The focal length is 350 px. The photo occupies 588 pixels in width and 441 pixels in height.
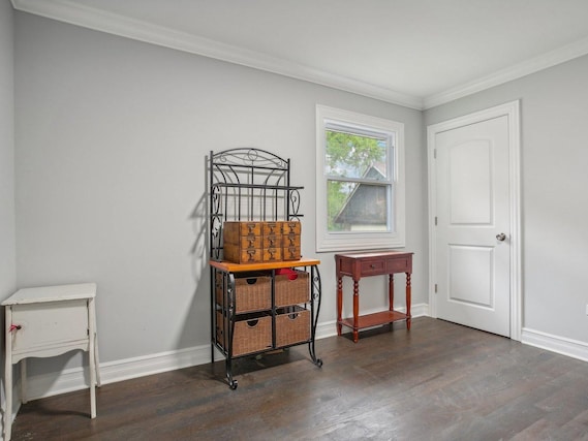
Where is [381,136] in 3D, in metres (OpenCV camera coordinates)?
(0.97, -0.93, 3.85)

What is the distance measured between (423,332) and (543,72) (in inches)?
101

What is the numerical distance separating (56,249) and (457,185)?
3626mm

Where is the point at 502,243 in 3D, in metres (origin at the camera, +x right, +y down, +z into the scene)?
(1.97, 0.22, 3.31)

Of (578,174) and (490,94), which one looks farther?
(490,94)

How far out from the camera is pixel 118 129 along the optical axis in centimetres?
240

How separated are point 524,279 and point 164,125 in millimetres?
3336

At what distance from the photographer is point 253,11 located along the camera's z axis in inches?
91.4

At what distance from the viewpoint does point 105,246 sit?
92.8 inches

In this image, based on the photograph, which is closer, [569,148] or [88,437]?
[88,437]

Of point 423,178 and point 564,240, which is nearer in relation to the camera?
point 564,240

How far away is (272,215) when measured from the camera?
3004 mm

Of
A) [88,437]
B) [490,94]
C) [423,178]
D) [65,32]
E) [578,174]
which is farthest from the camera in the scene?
[423,178]

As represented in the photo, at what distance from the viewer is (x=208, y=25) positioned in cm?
248

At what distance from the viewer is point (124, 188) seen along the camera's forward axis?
2420 mm

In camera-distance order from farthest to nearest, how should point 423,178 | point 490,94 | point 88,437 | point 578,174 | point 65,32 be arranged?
point 423,178, point 490,94, point 578,174, point 65,32, point 88,437

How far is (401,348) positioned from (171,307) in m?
1.95

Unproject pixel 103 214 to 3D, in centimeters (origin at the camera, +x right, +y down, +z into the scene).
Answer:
(-130, -4, 235)

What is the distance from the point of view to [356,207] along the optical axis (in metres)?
3.66

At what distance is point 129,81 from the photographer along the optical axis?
8.04 ft

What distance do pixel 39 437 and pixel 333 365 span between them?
184cm

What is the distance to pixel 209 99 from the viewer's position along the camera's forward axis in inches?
108

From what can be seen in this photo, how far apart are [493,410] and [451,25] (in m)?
2.55
